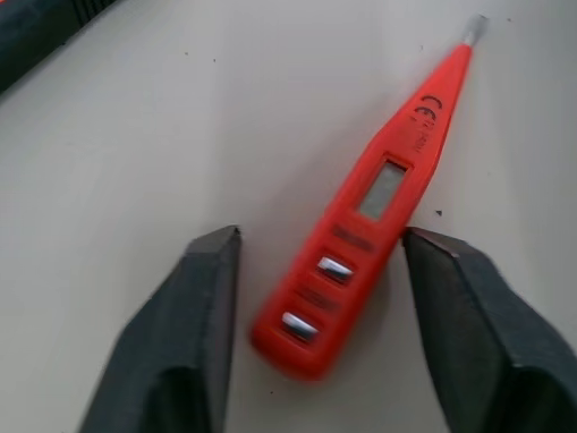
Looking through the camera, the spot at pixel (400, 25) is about 13.3 cm away.
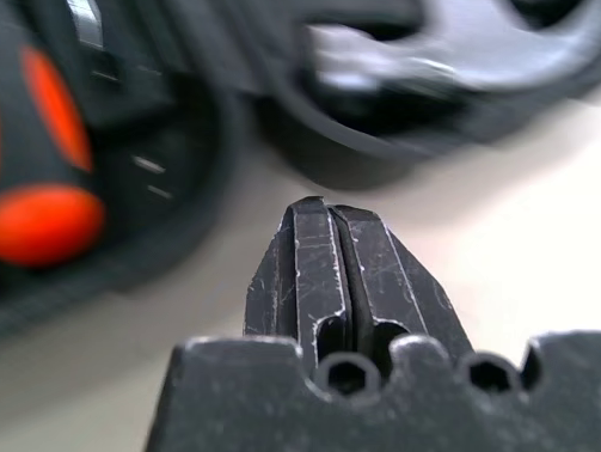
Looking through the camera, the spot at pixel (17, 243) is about 9.5 cm away.
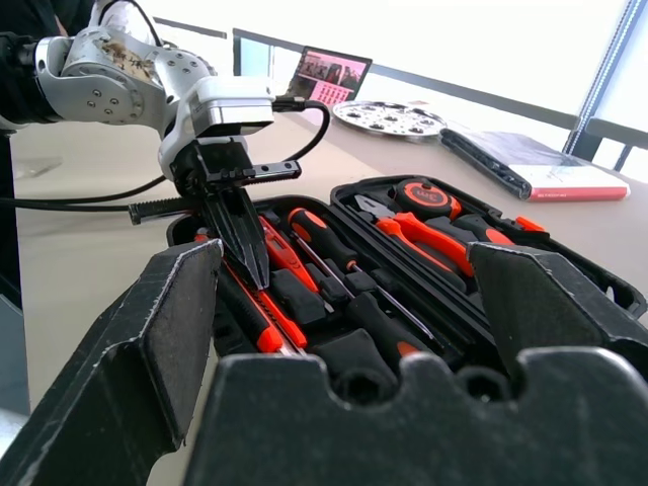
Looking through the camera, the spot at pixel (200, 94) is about 22.1 cm away.
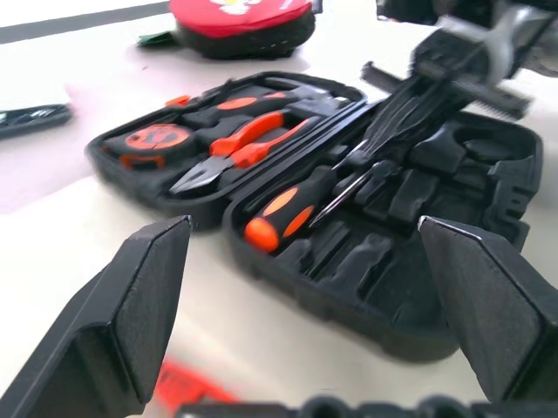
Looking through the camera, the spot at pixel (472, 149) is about 26.7 cm away.
